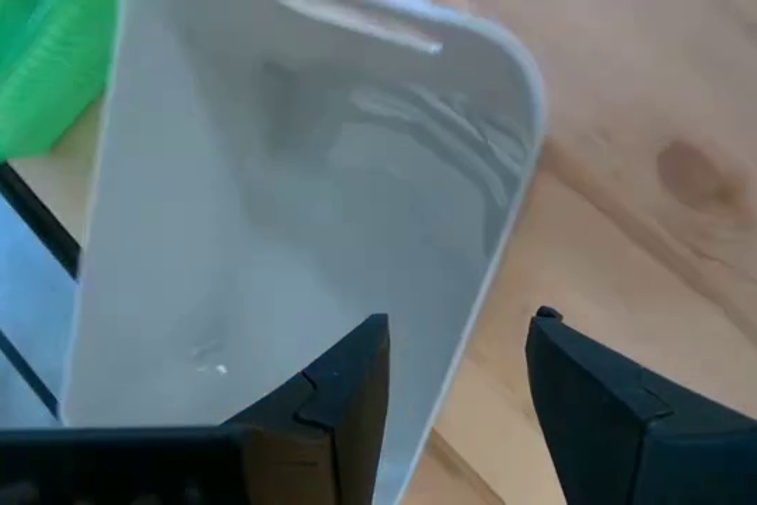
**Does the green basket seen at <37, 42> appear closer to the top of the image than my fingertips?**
yes

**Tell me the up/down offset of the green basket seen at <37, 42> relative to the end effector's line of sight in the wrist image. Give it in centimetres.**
up by 7.3 cm

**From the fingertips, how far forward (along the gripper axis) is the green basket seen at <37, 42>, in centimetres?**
approx. 12.5 cm

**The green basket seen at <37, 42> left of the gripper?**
yes

